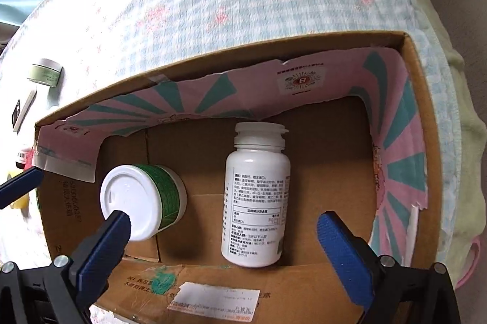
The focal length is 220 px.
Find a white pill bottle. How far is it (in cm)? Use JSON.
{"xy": [254, 200], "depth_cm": 14.5}
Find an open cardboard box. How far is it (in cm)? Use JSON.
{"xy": [294, 311], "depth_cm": 11.2}
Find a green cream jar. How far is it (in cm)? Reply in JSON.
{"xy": [45, 73], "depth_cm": 28.4}
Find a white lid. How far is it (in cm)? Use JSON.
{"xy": [146, 201], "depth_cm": 17.0}
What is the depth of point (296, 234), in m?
0.173
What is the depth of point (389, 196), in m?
0.114
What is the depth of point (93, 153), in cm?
24.0
